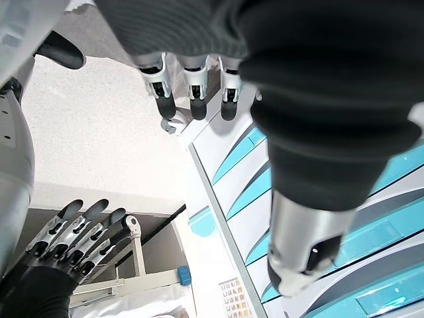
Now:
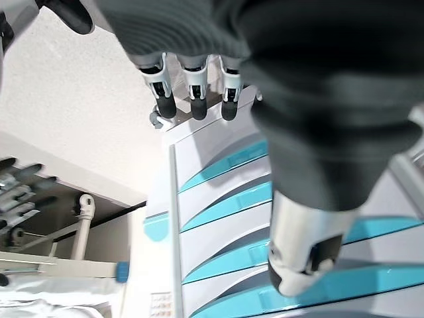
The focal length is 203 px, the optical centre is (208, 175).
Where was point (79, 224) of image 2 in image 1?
[132, 244]
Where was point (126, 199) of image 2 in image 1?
[165, 209]
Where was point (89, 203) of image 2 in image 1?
[134, 223]
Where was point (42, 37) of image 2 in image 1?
[45, 85]
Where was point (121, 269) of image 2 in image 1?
[182, 273]
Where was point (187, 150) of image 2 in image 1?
[207, 141]
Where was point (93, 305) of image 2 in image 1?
[168, 312]
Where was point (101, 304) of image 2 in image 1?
[175, 309]
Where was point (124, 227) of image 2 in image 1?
[172, 235]
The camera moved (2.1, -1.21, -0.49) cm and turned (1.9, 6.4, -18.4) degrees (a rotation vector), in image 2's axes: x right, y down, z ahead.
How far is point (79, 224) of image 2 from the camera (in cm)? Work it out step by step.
Same point in image 1: (132, 244)
Lens distortion: small
Without the rotation = (132, 244) rotated by (-1.9, -6.4, 18.4) degrees = (84, 222)
Disparity in x = 84 - 79 = 5 px, too small to triangulate
Estimated depth ~ 126.9 cm
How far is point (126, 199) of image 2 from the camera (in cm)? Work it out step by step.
Same point in image 1: (165, 209)
Lens distortion: small
Without the rotation = (165, 209) rotated by (-1.9, -6.4, 18.4) degrees = (131, 197)
Disparity in x = 131 - 126 = 5 px, too small to triangulate
Estimated depth ~ 135.5 cm
